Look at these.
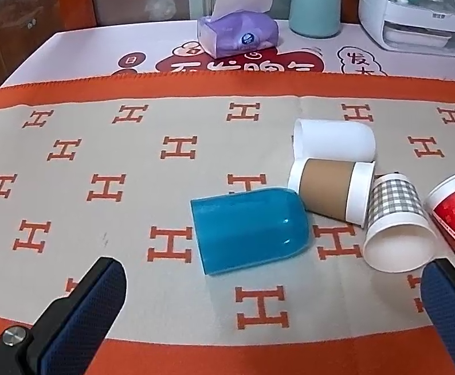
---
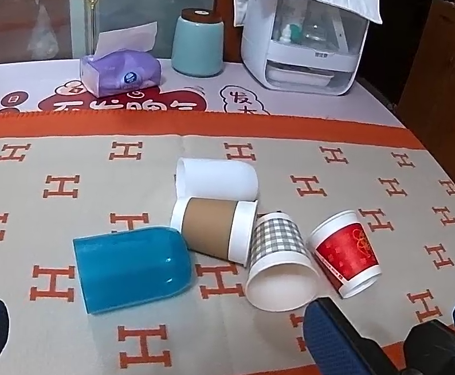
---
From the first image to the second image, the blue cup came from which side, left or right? Right.
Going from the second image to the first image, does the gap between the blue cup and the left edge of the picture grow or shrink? Grow.
